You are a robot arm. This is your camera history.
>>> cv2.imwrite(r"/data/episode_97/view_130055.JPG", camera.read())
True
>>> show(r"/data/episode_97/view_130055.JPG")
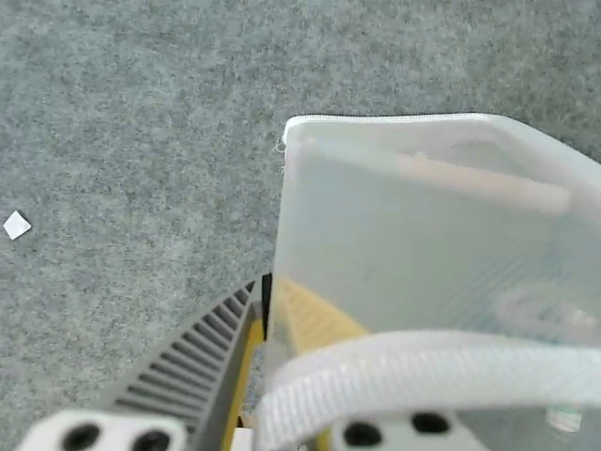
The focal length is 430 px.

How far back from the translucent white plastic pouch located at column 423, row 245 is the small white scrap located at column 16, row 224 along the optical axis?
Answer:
6.4 centimeters
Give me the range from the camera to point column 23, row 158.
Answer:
24.8 centimeters
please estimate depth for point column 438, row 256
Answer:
18.7 centimeters
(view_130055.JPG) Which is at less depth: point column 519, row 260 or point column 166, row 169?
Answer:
Point column 519, row 260
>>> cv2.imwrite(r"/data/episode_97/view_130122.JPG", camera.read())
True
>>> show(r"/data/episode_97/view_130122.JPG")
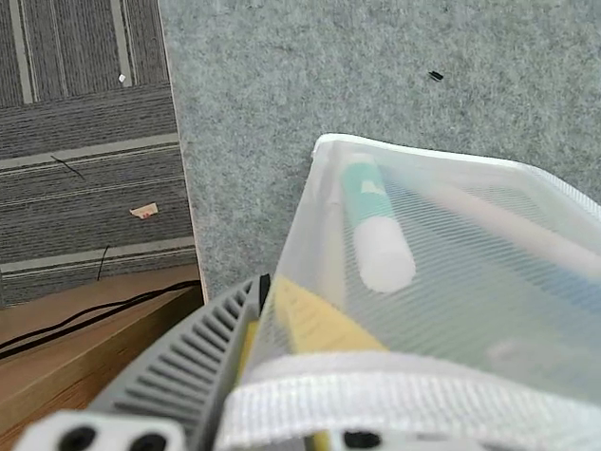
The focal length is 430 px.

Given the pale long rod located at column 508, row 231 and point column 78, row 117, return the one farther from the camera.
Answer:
Point column 78, row 117
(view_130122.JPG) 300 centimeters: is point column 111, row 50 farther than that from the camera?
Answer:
No
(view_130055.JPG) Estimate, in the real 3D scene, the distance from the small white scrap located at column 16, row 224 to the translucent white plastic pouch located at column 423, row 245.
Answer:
22.8 centimeters
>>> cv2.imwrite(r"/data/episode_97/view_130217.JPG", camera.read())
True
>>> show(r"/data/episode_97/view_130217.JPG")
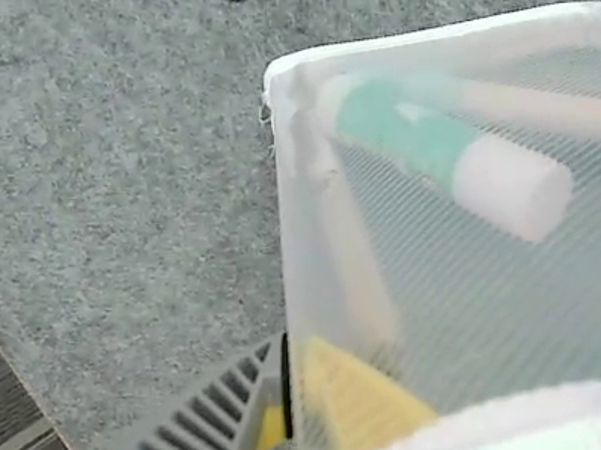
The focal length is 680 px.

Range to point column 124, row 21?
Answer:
24.4 centimeters
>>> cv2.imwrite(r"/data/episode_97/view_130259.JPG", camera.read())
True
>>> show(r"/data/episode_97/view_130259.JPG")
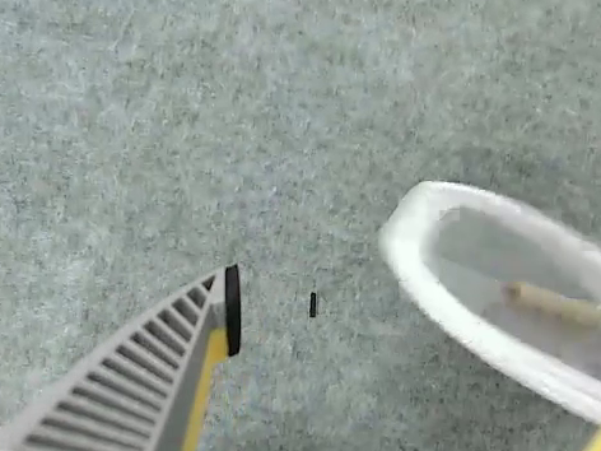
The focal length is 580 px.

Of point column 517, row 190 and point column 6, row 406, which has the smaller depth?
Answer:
Point column 6, row 406
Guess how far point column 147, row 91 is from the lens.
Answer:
28.8 centimeters
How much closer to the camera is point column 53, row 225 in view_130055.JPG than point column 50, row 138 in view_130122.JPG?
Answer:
84.4 centimeters
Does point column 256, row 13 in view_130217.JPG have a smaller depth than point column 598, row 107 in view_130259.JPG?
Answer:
Yes
